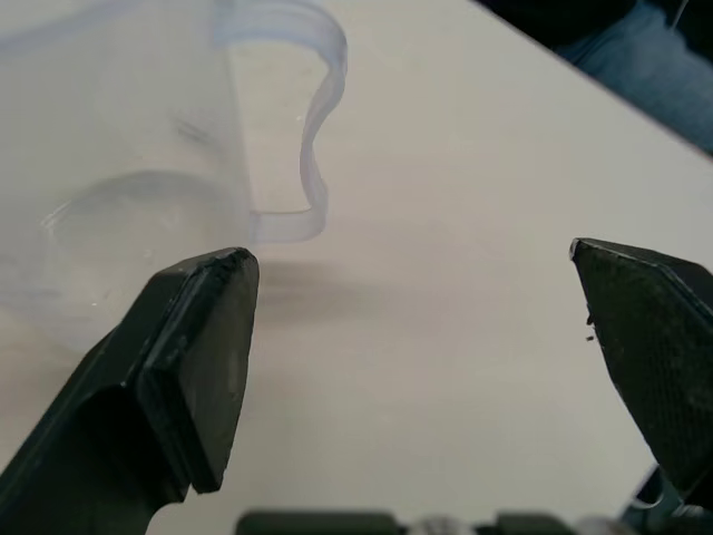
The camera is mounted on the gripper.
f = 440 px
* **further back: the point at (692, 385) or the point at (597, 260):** The point at (597, 260).
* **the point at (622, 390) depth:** 8.3 cm.
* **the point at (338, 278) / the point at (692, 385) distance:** 12.0 cm.
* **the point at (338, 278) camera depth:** 16.9 cm.
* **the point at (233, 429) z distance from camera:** 7.7 cm.
